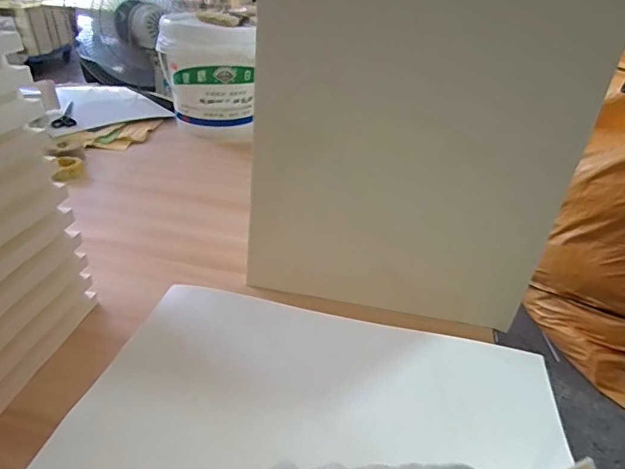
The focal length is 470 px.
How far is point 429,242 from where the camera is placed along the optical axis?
61.6 centimetres

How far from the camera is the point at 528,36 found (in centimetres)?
50.6

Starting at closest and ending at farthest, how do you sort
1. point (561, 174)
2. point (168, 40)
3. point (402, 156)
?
1. point (561, 174)
2. point (402, 156)
3. point (168, 40)

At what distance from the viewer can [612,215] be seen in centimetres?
145.1

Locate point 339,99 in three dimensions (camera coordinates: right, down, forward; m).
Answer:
(0.033, -0.162, 0.570)

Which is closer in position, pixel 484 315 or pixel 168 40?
pixel 484 315

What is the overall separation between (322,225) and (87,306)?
0.321 meters

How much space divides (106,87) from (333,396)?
4.183 feet

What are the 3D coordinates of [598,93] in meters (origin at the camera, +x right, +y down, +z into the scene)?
(0.296, -0.147, 0.487)

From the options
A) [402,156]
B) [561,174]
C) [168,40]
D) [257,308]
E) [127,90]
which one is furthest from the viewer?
[127,90]

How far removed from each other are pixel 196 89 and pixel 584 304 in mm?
1391

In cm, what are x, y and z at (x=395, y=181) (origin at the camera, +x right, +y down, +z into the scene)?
(10.7, -6.8, 60.5)

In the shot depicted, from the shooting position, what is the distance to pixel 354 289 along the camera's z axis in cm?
65.5

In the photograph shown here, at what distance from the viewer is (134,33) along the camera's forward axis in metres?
1.326

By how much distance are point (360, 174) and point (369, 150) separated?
0.109 ft

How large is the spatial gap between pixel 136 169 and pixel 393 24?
0.677 m

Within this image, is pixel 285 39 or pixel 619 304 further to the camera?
pixel 619 304

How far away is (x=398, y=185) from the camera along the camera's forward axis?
0.606 metres

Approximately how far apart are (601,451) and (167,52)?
160.6 centimetres

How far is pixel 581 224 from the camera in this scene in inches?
59.27

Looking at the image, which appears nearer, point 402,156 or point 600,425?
point 402,156

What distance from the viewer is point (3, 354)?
1.604 ft

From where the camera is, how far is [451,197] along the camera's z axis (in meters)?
0.594
